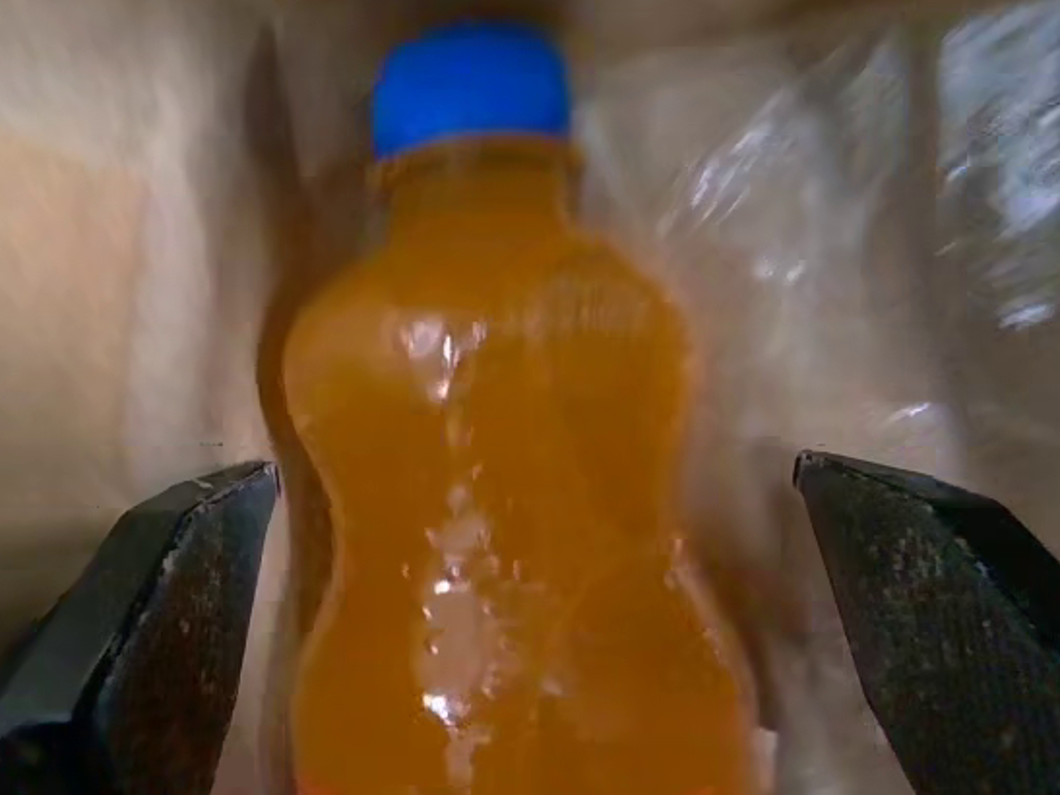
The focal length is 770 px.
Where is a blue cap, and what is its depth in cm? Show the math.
Location: (464, 80)
Edges: (374, 97), (564, 74)
Size in the image = √((564 - 374)² + (97 - 74)²) = 191 px
Actual size ≈ 2.4 cm
Depth = focal length · actual size / size in the image = 770 · 2.4 / 191 = 9.7 cm
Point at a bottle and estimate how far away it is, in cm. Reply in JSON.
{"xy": [524, 704], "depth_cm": 8.1}
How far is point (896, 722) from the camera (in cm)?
8.1
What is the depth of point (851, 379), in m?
0.111
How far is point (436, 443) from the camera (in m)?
0.086
